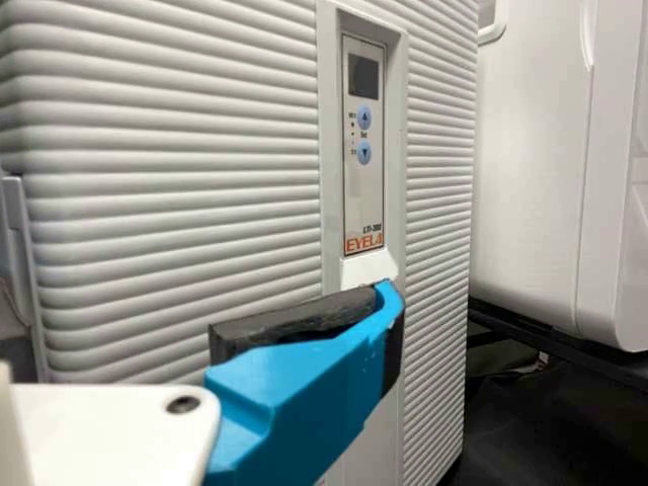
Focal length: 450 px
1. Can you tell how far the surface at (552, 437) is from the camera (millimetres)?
453 mm
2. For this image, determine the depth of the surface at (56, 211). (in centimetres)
14.3 cm
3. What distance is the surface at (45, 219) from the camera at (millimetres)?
143 mm
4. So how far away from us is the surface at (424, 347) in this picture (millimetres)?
326 mm
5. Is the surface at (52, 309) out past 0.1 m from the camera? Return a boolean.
true
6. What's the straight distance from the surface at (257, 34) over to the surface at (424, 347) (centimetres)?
23.5 cm
